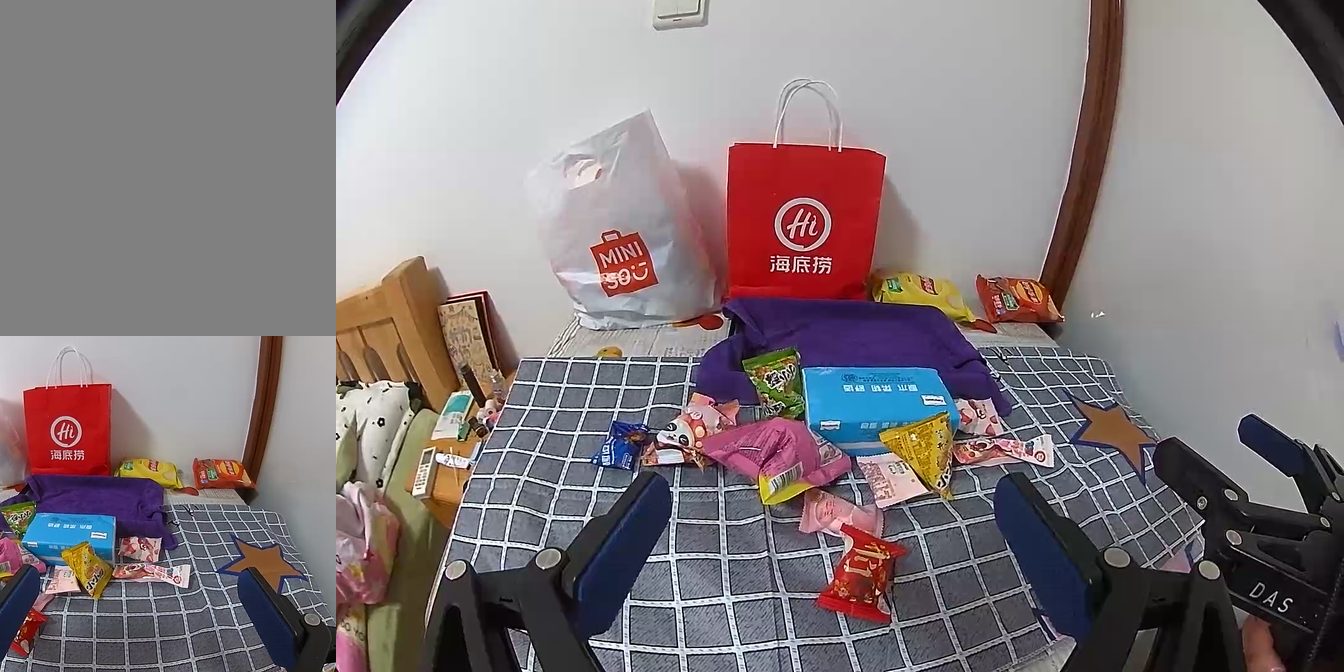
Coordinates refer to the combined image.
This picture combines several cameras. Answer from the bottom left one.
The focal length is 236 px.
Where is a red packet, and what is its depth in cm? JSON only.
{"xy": [27, 630], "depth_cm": 25.2}
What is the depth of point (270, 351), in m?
0.534
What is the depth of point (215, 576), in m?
0.380
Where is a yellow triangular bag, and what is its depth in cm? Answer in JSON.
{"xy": [90, 573], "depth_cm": 33.1}
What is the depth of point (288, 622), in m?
0.062
